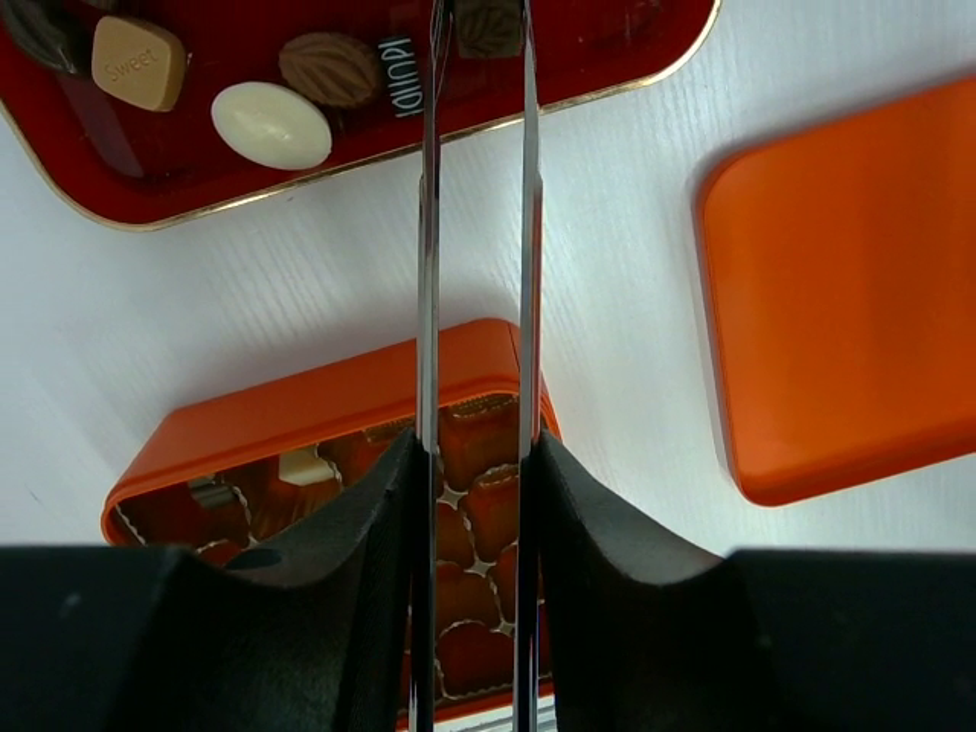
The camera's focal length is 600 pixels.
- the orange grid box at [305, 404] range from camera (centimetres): 24.0
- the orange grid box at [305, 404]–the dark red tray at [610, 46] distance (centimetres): 17.7
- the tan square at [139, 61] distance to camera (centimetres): 19.6
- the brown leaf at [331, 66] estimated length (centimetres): 3.3
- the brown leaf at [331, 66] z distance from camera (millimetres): 198
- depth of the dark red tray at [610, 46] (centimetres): 21.2
